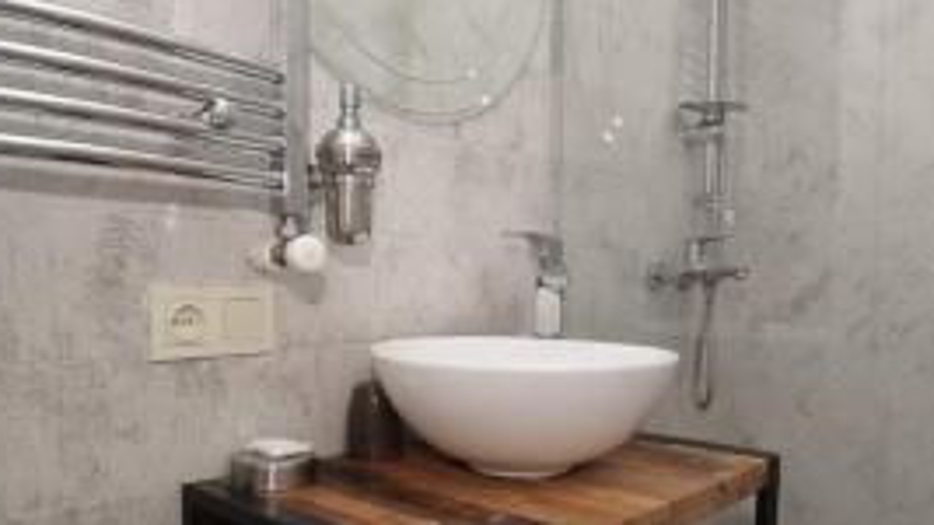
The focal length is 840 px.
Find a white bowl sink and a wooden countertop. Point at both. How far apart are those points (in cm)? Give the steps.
White bowl sink: pixel (522, 397), depth ≈ 92.5 cm
Wooden countertop: pixel (529, 509), depth ≈ 94.5 cm
Gap across the image ≈ 12.8 cm
Depth gap = 94.5 - 92.5 = 2.0 cm
Distance = sqrt(gap across the image^2 + depth gap^2) = sqrt(12.8^2 + 2.0^2) = 13.0 cm
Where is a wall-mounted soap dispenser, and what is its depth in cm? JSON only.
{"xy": [348, 169], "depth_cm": 108.6}
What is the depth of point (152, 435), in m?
0.96
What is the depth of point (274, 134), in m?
1.05
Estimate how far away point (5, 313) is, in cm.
85.4
